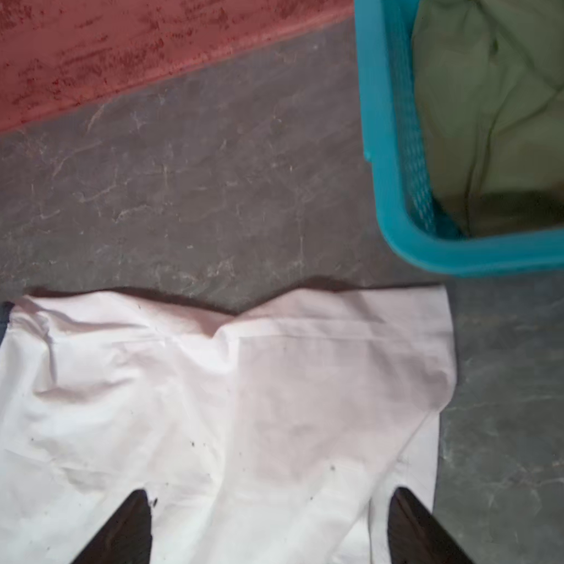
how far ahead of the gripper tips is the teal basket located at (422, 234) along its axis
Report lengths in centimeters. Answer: 9
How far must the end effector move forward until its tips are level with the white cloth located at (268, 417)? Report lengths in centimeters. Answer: 14
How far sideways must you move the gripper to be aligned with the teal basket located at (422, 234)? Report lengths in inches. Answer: 3 to the right
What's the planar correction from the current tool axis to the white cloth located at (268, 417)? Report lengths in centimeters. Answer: 1 to the right / 10 down
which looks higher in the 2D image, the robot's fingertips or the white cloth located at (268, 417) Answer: the white cloth located at (268, 417)
